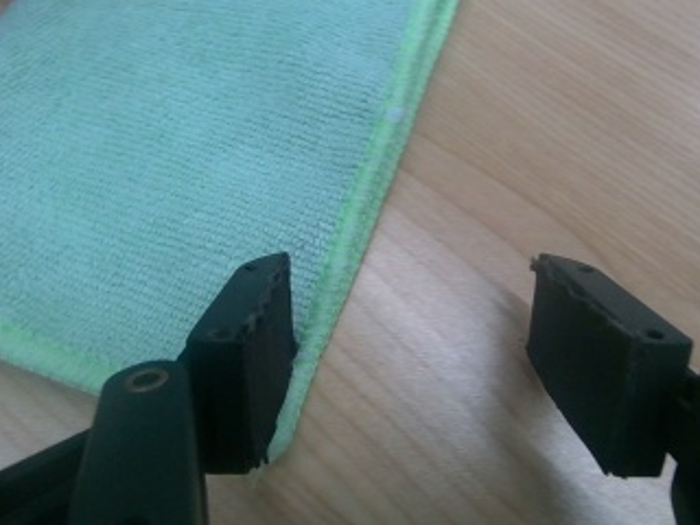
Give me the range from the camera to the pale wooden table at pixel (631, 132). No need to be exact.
13 centimeters.
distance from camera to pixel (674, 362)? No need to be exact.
6 centimeters.
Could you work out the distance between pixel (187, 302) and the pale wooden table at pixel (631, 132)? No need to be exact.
12 centimeters.
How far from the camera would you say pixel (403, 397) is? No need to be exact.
11 centimeters.
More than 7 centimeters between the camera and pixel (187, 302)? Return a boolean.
True
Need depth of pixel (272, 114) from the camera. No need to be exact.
12 centimeters.
